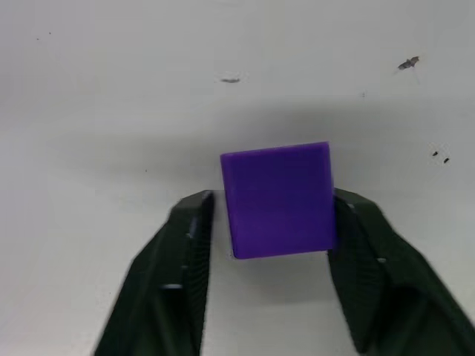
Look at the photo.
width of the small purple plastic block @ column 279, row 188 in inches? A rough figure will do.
1

